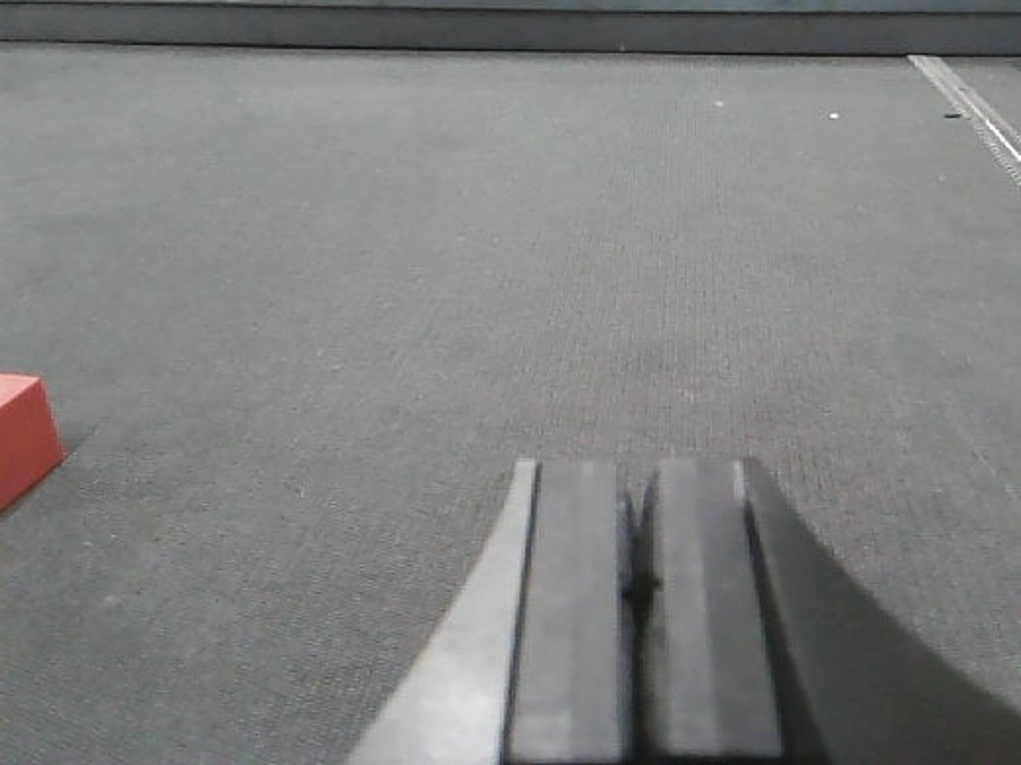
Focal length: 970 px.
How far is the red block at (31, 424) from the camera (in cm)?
34.1
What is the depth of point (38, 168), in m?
0.65
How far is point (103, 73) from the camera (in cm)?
88.6
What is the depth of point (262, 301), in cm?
47.6
